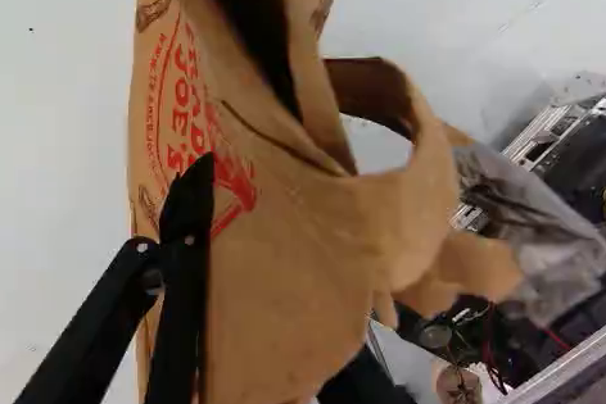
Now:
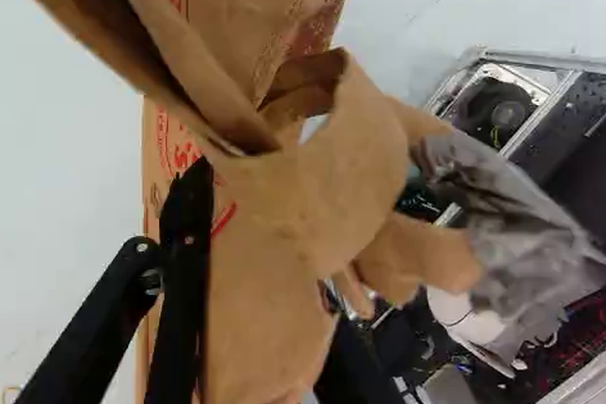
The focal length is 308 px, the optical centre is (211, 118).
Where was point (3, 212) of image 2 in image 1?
out of view
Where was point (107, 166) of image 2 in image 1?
[62, 198]
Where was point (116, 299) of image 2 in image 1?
on the gripper
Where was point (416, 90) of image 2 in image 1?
[490, 116]
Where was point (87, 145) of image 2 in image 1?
[33, 170]
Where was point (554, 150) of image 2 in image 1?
out of view
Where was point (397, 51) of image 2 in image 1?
[477, 67]
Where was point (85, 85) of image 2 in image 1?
[27, 87]
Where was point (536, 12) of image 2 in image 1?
out of view
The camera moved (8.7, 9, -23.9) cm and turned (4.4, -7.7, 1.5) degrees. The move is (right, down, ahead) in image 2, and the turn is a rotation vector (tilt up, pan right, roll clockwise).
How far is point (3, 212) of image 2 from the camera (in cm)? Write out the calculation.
Same point in image 1: out of view, so can't triangulate
Depth ≈ 107.0 cm
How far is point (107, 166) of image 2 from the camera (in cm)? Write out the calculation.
Same point in image 1: (62, 198)
Lens distortion: small
Corrected for the turn = (62, 198) rotated by (-4.4, 7.7, -1.5) degrees = (110, 222)
Shift in y = 222 - 166 = 56 px
Pixels from centre = 222 - 118 = 104 px
Depth = (focal length * move down - pixels from centre * move ahead) / shift = (308 * 9 - 104 * (-23.9)) / 56 = (2772 - (-2485.6)) / 56 = 5257.6 / 56 = 93.9 cm
